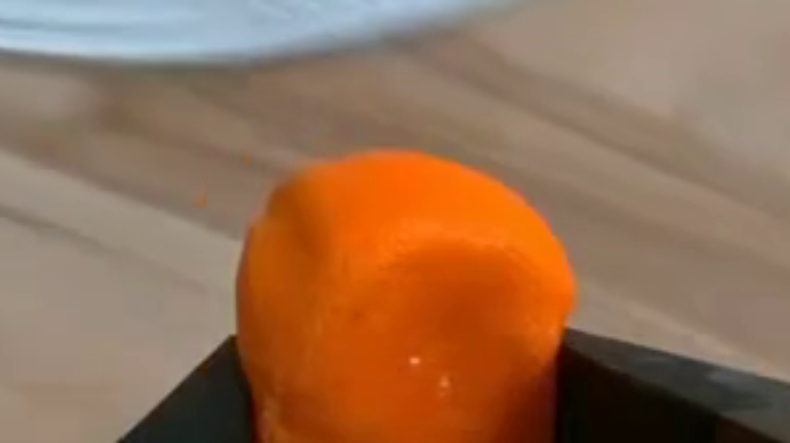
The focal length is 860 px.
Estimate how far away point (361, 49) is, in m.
0.17
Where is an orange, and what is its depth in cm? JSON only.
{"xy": [406, 274], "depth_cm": 8.5}
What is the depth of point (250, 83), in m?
0.17
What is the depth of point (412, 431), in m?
0.09
